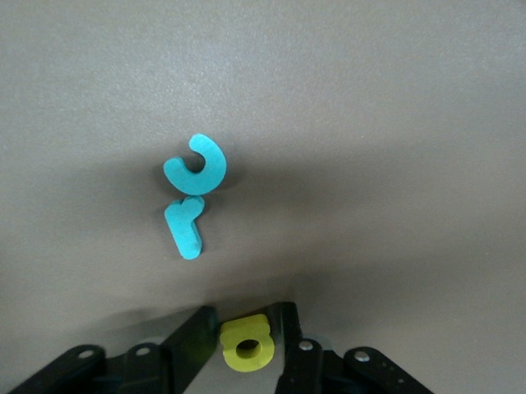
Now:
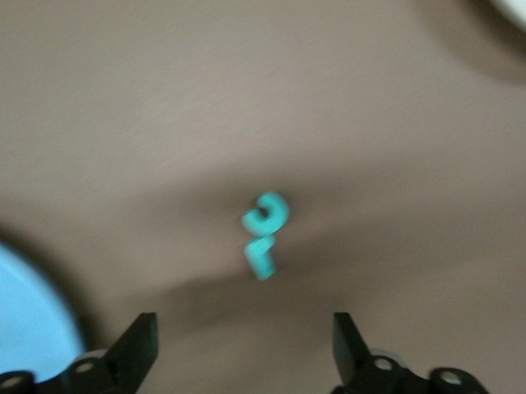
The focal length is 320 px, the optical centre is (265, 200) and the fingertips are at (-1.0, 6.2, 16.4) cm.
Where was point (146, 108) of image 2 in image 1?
out of view
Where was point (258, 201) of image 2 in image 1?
[189, 141]
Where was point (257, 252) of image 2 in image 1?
[182, 218]
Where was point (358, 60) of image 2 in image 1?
out of view
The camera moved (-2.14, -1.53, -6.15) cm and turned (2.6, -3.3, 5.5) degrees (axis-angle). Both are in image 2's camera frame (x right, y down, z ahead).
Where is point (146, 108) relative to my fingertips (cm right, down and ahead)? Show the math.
In image 1: out of view, so can't triangulate
Depth by eye ~ 18.6 cm
Right of the camera = (x - centre x) * depth / focal length = (146 - 265) * 18.6 / 320 = -6.9 cm
Down from the camera = (y - centre y) * depth / focal length = (108 - 200) * 18.6 / 320 = -5.3 cm
From the fingertips = (right, down, depth) - fingertips = (-6.9, -5.3, 18.6) - (-1.0, 6.2, 16.4) = (-5.9, -11.5, 2.2) cm
Between the fingers? no
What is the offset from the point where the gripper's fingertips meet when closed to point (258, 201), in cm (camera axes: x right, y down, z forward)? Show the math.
In image 1: (189, 141)
Lens distortion: small
Without the rotation = (189, 141) rotated by (-2.6, 3.3, -5.5) degrees = (204, 163)
Parallax in x = 204 - 258 = -54 px
Pixels from centre = 204 - 265 = -61 px
Depth = (focal length * move right - pixels from centre * move ahead) / parallax = (320 * (-2.14) - (-61) * (-6.15)) / (-54) = (-684.8 - 375.15) / (-54) = -1059.95 / (-54) = 19.6 cm
Right of the camera = (x - centre x) * depth / focal length = (258 - 265) * 19.6 / 320 = -0.4 cm
Down from the camera = (y - centre y) * depth / focal length = (201 - 200) * 19.6 / 320 = 0.1 cm
From the fingertips = (right, down, depth) - fingertips = (-0.4, 0.1, 19.6) - (-1.0, 6.2, 16.4) = (0.6, -6.1, 3.2) cm
Between the fingers? no
